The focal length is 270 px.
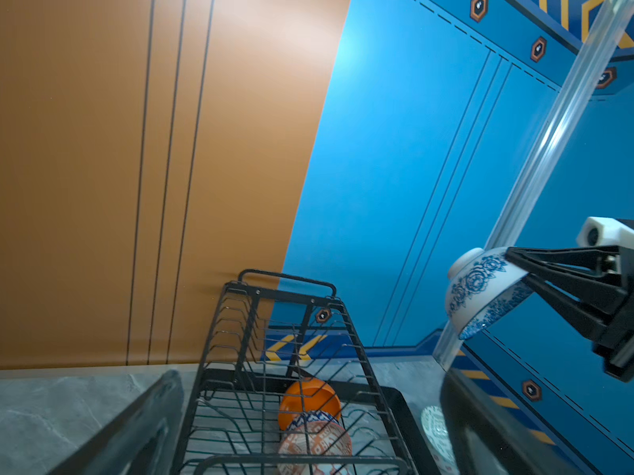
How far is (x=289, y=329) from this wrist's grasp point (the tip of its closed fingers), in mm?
585

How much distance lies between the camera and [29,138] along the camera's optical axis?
1.209 ft

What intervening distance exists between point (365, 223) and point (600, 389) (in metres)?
0.572

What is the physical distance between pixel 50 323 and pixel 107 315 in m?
0.086

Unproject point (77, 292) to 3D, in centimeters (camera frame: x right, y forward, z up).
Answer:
(-42.2, 46.5, -9.0)

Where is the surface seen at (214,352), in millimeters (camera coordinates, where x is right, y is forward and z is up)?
(-233, 610, -245)

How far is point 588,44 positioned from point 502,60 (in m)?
0.239

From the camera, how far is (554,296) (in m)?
0.226

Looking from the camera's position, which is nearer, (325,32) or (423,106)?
(325,32)

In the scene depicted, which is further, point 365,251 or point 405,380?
point 405,380

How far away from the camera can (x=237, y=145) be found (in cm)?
46.1

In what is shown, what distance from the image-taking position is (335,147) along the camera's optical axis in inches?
20.47

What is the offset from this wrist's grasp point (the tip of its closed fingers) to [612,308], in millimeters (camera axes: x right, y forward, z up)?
(214, 100, 2)

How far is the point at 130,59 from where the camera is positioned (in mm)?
372

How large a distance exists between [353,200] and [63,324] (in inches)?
23.18

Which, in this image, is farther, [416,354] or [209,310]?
[416,354]

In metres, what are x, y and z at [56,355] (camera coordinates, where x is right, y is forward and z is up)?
(-0.486, 0.494, -0.206)

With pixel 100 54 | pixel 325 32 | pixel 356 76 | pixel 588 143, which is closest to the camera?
pixel 100 54

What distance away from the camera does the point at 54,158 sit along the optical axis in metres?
0.386

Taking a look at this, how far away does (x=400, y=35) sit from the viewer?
1.575 feet

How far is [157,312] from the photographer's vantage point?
1.735ft

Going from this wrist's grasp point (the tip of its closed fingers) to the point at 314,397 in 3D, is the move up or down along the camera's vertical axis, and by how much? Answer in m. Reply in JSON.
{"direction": "down", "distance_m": 0.210}

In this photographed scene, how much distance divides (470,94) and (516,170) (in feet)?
0.873

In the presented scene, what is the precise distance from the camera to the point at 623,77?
577 millimetres

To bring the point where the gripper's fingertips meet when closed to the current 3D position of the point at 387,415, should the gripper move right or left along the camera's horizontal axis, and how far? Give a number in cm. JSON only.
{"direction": "right", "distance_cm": 7.7}

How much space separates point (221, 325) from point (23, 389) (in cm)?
31.5

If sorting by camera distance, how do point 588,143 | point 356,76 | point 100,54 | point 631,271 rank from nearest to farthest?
point 631,271 < point 100,54 < point 356,76 < point 588,143
